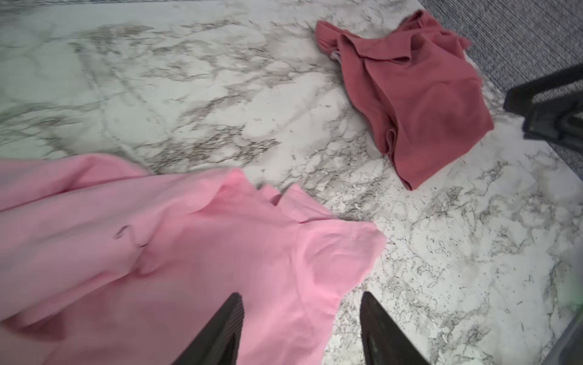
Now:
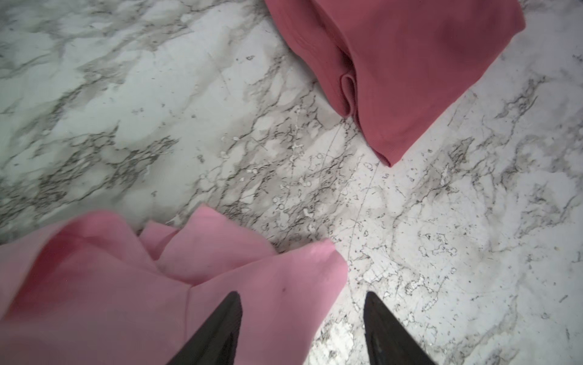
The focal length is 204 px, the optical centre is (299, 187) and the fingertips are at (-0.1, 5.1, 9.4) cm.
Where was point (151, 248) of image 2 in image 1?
[268, 200]
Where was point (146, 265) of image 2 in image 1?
[272, 208]
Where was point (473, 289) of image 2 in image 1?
[460, 281]
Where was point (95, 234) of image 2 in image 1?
[232, 184]
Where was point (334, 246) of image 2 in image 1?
[376, 227]
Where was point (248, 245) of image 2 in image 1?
[324, 214]
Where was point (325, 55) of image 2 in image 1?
[379, 115]
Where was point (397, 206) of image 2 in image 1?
[413, 216]
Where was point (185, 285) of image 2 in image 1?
[295, 223]
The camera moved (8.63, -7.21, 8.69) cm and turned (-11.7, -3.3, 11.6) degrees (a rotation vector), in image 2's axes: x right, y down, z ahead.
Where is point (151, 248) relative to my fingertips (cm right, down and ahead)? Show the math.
In image 1: (268, 200)
Lens distortion: small
With the camera's turn undone = (268, 200) rotated by (11.7, 3.3, -11.6) degrees = (279, 163)
Shift in x = 279 - 151 = 128 px
Pixels from centre = 279 - 299 = -20 px
Depth = (focal length · move right - pixels from centre · move ahead) / shift = (204 · 8.63 - (-20) · 8.69) / 128 = (1760.52 - (-173.8)) / 128 = 1934.32 / 128 = 15.1 cm
Right of the camera ≈ -11.0 cm
Down from the camera ≈ 4.3 cm
Offset = (right, down, depth) - fingertips = (-11.0, 4.3, 15.1) - (-0.1, 5.1, 9.4) = (-10.9, -0.8, 5.7) cm
Between the fingers? no
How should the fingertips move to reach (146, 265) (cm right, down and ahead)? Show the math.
In image 1: (272, 208)
Lens distortion: small
With the camera's turn undone = (272, 208) rotated by (11.7, 3.3, -11.6) degrees = (284, 170)
Shift in x = 284 - 146 = 138 px
Pixels from centre = 284 - 299 = -15 px
Depth = (focal length · move right - pixels from centre · move ahead) / shift = (204 · 8.63 - (-15) · 8.69) / 138 = (1760.52 - (-130.35)) / 138 = 1890.87 / 138 = 13.7 cm
Right of the camera ≈ -10.3 cm
Down from the camera ≈ 4.9 cm
Offset = (right, down, depth) - fingertips = (-10.3, 4.9, 13.7) - (-0.1, 5.1, 9.4) = (-10.2, -0.2, 4.3) cm
Between the fingers? no
